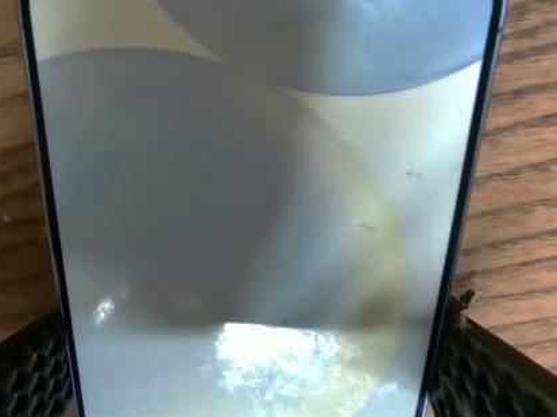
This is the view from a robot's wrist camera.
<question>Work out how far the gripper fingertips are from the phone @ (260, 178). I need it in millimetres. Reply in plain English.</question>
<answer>Straight-line range from the fingertips to the phone @ (260, 178): 40 millimetres.</answer>
